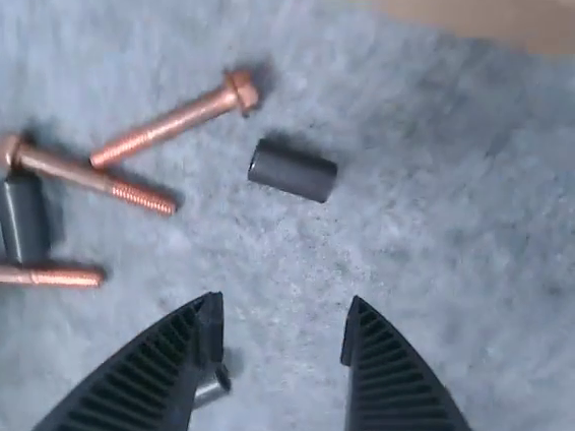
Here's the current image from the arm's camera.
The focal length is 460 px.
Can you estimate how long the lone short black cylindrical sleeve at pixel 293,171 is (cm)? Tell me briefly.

Around 3.5 centimetres long.

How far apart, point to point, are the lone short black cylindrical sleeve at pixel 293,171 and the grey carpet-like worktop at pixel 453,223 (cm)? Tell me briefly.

Approximately 8.0 centimetres.

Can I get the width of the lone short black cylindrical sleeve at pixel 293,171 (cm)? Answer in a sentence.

I'd estimate 1.7 centimetres.

